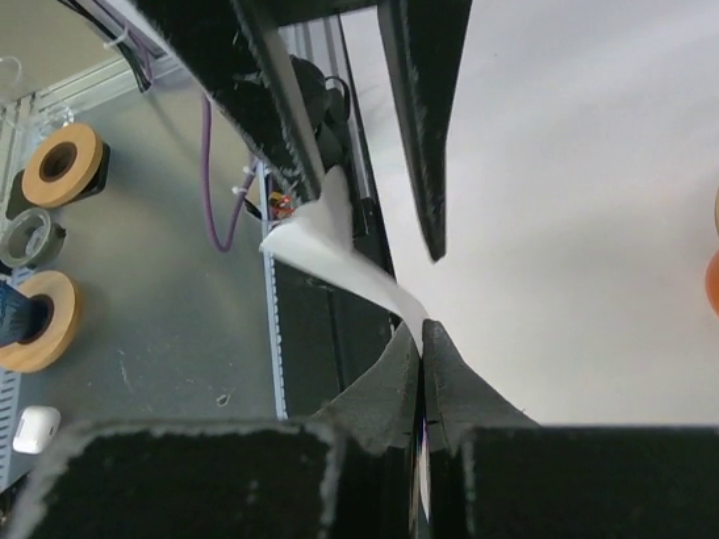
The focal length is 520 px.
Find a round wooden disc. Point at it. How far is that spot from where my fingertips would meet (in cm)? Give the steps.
Where the fingertips would meet: pixel (422, 330), depth ≈ 14.9 cm
Round wooden disc: pixel (62, 166), depth ≈ 67.7 cm
Forward = object depth - fingertip depth = 67.7 - 14.9 = 52.8 cm
Right of the fingertips ≈ -48.3 cm
Down from the fingertips ≈ -15.8 cm
Distance = sqrt(forward^2 + right^2 + down^2) = sqrt(52.8^2 + (-48.3)^2 + (-15.8)^2) = 73.3 cm
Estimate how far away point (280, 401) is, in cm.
49.0
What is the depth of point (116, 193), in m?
0.66
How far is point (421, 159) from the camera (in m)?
0.13
